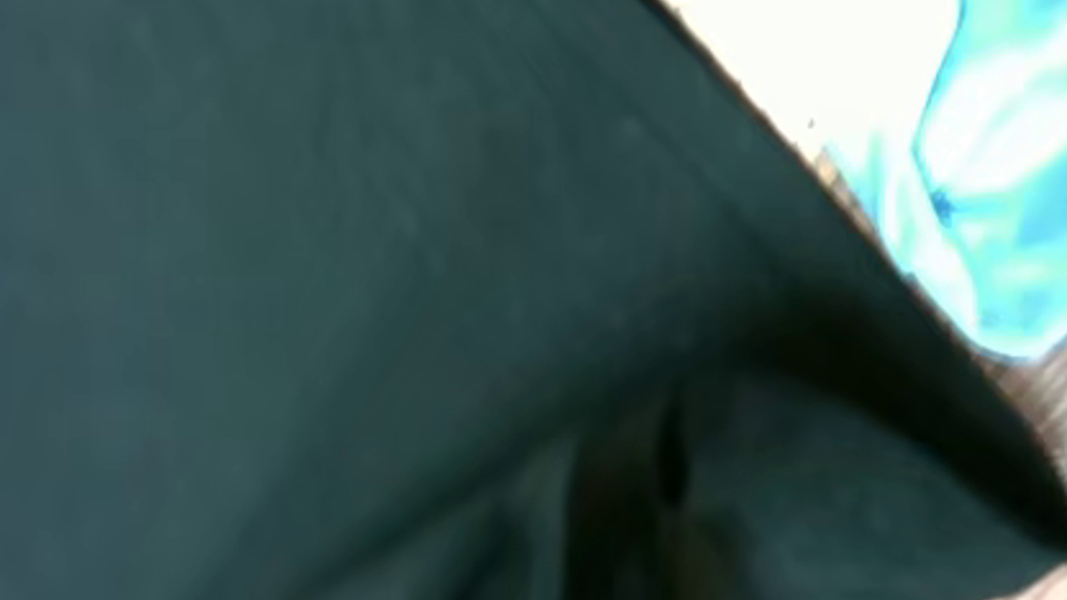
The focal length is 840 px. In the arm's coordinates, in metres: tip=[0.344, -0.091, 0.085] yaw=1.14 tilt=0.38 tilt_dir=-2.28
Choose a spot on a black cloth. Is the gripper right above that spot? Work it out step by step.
Black cloth: pixel (375, 373)
Where the gripper would land: (766, 273)
Offset right in the image ≈ -0.104 m
Offset up in the image ≈ -0.044 m
Image right, in the arm's axes = (cos(yaw), sin(yaw)) = (cos(1.14), sin(1.14)) = (0.418, 0.909)
Image up, in the arm's axes = (-sin(yaw), cos(yaw)) = (-0.909, 0.418)
Move = offset right × image right + offset up × image up = -0.104 × (0.418, 0.909) + (-0.044) × (-0.909, 0.418) = (-0.003, -0.113) m
New position = tip + move = (0.344, -0.091) + (-0.003, -0.113) = (0.341, -0.204) m
Distance to move = √((-0.003)² + (-0.113)²) = 0.113 m
Lined up (within 0.02 m)? 0.113 ≥ 0.02, so no
